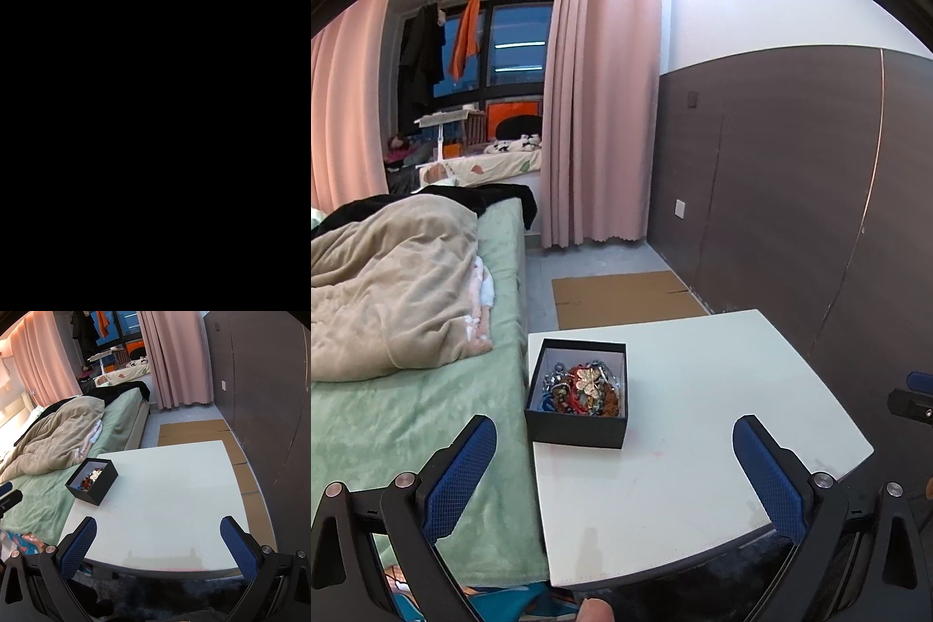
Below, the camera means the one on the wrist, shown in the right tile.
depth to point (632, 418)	34.3 cm
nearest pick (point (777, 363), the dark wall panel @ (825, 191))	point (777, 363)
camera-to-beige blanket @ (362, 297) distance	40.4 cm
